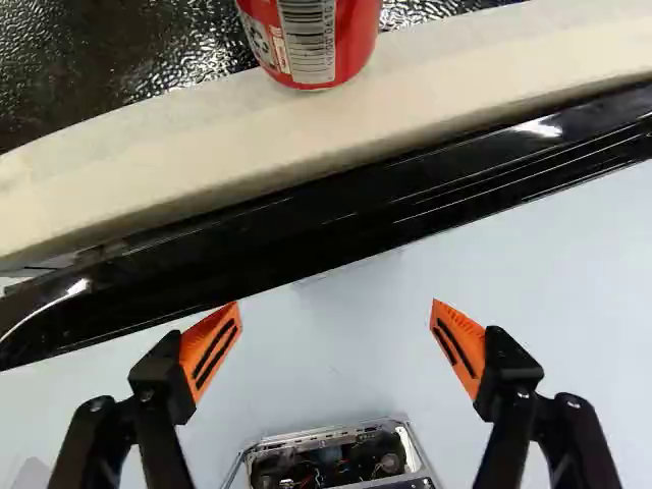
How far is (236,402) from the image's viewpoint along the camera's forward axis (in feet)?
2.774

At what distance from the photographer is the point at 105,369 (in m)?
0.858

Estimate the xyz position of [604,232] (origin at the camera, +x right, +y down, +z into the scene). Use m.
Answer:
(1.042, -0.087, 0.918)

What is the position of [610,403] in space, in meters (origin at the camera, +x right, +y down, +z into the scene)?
(1.017, 0.552, 0.855)

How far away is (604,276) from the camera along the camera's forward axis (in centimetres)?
90.1

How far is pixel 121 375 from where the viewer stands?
853mm

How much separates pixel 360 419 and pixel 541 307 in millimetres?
777

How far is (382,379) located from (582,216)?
38.93 inches

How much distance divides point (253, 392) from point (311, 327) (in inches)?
11.84

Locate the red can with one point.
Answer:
[315,47]

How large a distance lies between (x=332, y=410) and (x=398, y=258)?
0.587m

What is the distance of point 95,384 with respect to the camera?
0.853 m

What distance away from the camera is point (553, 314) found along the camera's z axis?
88.8 centimetres

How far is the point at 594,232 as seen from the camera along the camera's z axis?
0.918 m

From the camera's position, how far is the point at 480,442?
2.752 feet
